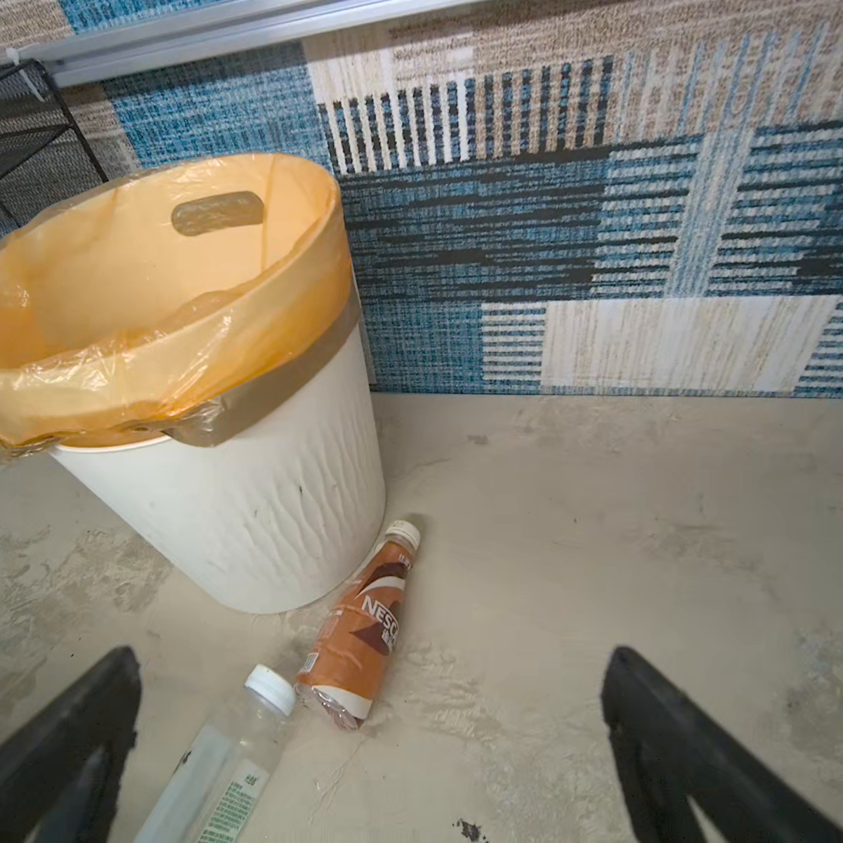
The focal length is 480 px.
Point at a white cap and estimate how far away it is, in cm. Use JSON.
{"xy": [265, 683], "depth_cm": 35.1}
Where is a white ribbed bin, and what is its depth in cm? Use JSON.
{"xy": [261, 511], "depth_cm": 32.7}
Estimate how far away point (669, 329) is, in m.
0.49
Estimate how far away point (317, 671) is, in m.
0.34
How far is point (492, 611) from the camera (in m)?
0.41
